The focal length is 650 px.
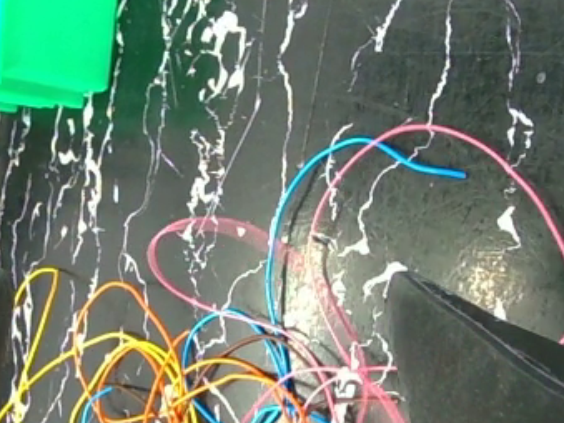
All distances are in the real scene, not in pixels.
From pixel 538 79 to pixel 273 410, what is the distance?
16.9 cm

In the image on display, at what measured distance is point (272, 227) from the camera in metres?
0.296

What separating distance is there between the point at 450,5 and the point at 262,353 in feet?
0.538

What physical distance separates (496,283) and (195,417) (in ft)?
0.528

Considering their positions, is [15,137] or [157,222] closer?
[157,222]

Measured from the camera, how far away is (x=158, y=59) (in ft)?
1.164

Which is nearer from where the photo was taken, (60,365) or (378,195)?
(378,195)

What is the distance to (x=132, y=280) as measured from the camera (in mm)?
359

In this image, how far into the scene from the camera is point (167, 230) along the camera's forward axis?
34.2 centimetres

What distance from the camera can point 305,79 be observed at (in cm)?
28.9

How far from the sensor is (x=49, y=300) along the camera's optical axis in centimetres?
41.3

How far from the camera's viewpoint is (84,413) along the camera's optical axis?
1.253 ft

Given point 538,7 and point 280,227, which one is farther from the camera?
point 280,227

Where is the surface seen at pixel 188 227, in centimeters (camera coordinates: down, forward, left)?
(0.8, 33.2, 4.8)

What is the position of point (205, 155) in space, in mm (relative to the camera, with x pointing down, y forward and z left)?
(-28, 326, 39)

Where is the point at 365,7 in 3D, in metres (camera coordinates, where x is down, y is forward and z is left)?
(-0.084, 0.271, -0.034)

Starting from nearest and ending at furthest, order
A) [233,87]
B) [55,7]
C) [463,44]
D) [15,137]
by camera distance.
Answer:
1. [463,44]
2. [233,87]
3. [55,7]
4. [15,137]

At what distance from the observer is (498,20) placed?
23.6 centimetres

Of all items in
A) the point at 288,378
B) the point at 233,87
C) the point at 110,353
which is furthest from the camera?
the point at 110,353

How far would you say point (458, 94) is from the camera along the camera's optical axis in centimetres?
24.4

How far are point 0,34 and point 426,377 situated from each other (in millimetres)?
281

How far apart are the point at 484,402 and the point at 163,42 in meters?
0.295

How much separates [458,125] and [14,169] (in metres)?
0.333
